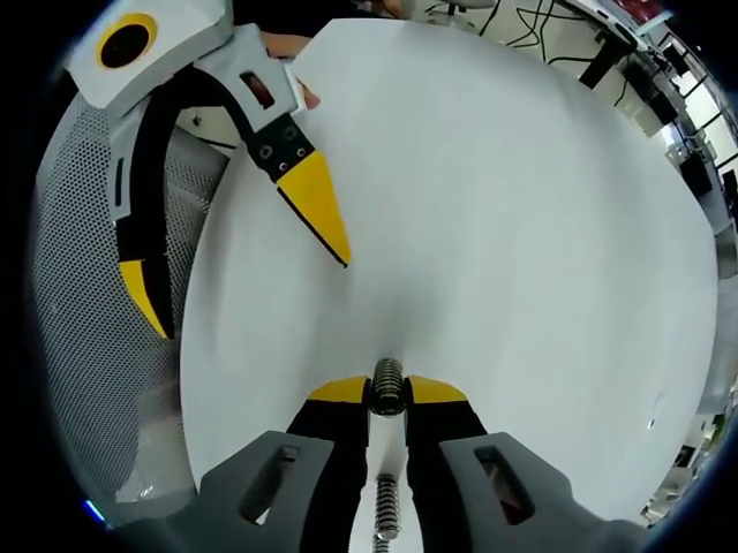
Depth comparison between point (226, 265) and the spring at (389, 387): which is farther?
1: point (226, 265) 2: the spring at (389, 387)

1

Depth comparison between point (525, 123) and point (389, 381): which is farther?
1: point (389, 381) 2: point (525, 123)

2

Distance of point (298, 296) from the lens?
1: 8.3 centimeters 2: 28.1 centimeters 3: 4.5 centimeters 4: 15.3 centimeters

4

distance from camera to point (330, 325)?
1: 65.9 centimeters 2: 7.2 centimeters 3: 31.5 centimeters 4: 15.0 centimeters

4

